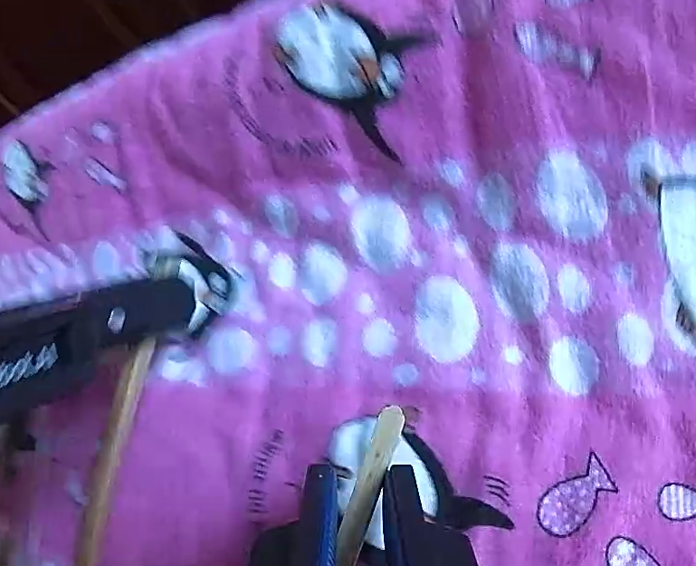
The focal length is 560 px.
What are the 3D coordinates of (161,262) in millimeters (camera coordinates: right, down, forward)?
(-76, -9, 221)

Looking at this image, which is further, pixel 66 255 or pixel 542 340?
pixel 66 255

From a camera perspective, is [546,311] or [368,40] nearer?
[546,311]

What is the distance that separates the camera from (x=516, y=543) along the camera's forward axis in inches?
4.58

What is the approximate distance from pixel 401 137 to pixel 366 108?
0.015m

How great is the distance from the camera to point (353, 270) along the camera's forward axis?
6.96 inches

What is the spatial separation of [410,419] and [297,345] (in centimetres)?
4.6

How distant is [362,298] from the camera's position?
0.559ft

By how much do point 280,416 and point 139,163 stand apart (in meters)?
0.128

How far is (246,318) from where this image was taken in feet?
0.617

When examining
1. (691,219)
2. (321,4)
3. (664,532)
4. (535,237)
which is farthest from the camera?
(321,4)

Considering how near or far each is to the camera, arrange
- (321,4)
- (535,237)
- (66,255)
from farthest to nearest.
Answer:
(66,255) > (321,4) > (535,237)

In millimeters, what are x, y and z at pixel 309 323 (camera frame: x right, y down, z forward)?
(-12, 13, 175)

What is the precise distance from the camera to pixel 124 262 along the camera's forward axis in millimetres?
231

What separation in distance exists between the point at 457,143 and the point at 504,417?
0.265 ft

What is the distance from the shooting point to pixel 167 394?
18.9cm

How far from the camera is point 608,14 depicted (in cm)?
13.4

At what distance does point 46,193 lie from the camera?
0.831 feet

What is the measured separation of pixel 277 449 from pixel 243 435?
0.014 metres

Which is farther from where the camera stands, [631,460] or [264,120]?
[264,120]

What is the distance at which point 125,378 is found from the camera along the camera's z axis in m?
0.194

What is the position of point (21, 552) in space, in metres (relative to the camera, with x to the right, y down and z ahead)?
(-0.138, 0.109, 0.185)

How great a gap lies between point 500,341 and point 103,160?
18.8 centimetres
